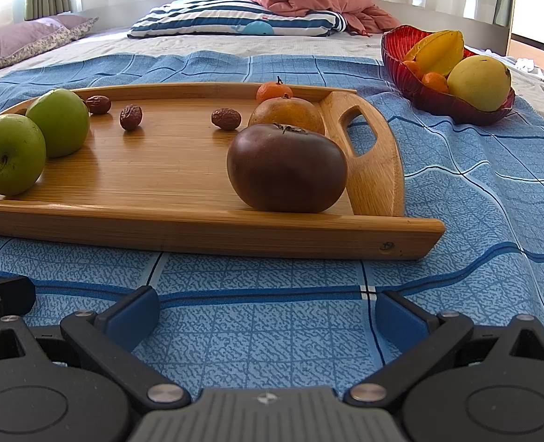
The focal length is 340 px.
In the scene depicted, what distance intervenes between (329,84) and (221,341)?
0.394 m

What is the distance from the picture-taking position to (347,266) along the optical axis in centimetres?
17.1

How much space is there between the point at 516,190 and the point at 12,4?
1.837m

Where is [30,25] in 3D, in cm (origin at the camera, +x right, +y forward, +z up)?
(-98.6, 98.8, 78.7)

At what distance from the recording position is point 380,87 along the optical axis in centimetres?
45.1

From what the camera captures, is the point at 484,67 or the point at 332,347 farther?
the point at 484,67

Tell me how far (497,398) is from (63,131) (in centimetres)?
29.0

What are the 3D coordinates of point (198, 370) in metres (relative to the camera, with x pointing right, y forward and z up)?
(-0.028, 0.122, -0.057)

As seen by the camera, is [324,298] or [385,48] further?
[385,48]

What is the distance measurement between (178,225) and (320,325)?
81mm

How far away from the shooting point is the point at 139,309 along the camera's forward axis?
4.49 inches

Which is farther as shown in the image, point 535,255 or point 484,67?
point 484,67

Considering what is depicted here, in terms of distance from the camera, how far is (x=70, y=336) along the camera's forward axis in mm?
69

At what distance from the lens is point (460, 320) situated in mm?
79

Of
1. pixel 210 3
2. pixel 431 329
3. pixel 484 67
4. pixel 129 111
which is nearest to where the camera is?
pixel 431 329

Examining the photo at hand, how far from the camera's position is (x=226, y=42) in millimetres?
786

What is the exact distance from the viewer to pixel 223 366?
124 millimetres

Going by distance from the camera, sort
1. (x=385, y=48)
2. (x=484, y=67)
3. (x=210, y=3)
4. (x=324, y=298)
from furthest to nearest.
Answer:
(x=210, y=3) > (x=385, y=48) > (x=484, y=67) > (x=324, y=298)

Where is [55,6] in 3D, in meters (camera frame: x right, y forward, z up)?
(-1.021, 1.167, 1.000)

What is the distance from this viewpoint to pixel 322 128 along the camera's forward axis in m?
0.226

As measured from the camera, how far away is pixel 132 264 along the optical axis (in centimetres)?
16.6

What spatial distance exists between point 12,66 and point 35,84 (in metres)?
0.607
